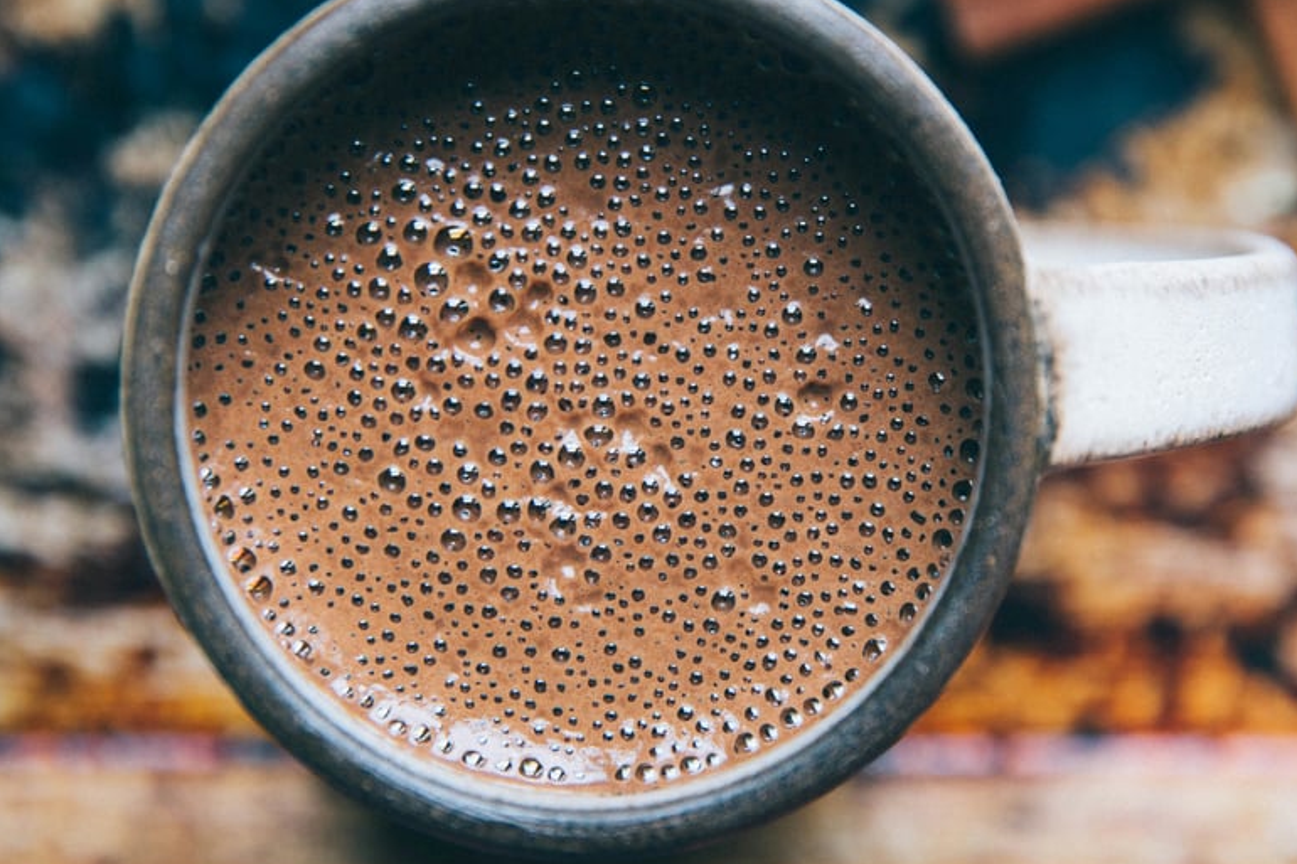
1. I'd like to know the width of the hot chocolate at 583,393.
0.083 m.
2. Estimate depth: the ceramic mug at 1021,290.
0.131 m.
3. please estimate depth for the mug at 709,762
0.145 m.
